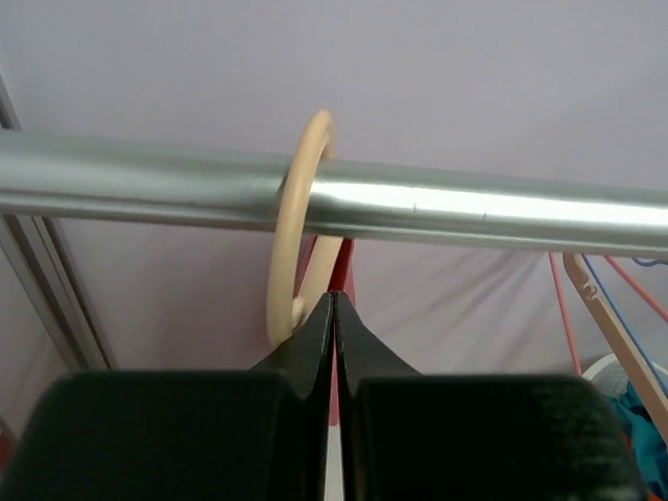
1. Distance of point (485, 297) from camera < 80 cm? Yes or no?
Yes.
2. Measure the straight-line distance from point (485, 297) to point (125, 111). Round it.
41 cm.
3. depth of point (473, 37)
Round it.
28 cm.
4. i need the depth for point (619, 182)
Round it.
39 cm.
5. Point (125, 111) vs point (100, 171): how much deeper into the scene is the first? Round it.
18 cm.
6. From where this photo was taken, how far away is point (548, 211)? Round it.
11 cm.
